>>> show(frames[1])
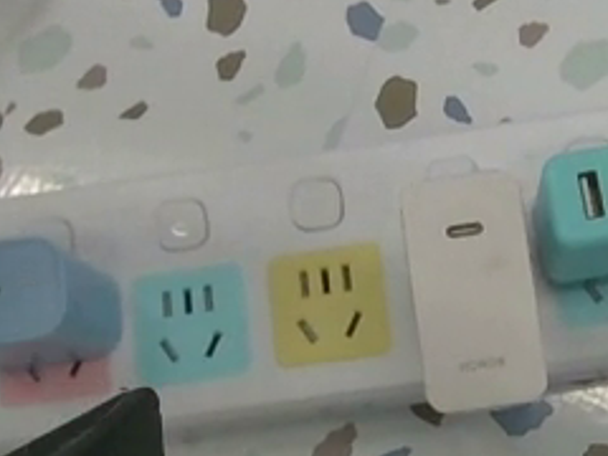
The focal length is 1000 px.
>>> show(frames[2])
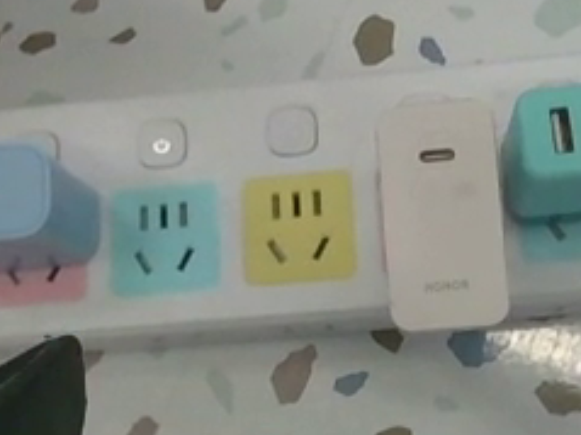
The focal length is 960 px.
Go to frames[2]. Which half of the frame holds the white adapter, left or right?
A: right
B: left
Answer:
A
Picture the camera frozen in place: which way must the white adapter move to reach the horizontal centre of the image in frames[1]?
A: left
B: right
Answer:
A
